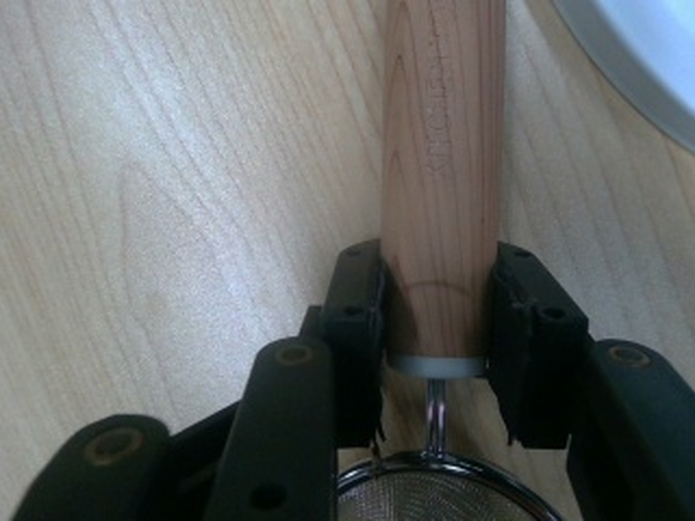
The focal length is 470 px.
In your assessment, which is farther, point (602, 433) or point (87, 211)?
point (87, 211)

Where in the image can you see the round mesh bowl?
(437, 491)

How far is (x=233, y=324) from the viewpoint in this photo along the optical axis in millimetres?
114

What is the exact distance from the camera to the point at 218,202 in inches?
4.35

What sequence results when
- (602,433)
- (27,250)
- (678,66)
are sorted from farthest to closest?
1. (27,250)
2. (678,66)
3. (602,433)

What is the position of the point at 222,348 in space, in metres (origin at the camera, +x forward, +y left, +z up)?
(0.114, 0.029, -0.021)

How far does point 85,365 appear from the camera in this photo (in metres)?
0.12

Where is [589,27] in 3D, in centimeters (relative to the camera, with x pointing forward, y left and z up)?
(9.7, -5.2, 5.0)

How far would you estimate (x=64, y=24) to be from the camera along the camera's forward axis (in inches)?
4.20

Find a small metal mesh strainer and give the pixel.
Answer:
(441,163)

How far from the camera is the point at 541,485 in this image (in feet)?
0.38

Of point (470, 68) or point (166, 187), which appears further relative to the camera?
point (166, 187)

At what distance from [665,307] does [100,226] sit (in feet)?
0.45

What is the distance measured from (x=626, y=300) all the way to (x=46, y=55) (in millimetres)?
144

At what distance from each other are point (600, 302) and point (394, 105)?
7.2cm

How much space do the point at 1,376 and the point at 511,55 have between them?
14.0 cm

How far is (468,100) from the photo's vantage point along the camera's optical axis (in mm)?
77

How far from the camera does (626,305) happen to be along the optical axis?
11.0cm

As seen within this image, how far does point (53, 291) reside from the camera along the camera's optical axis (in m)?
0.11
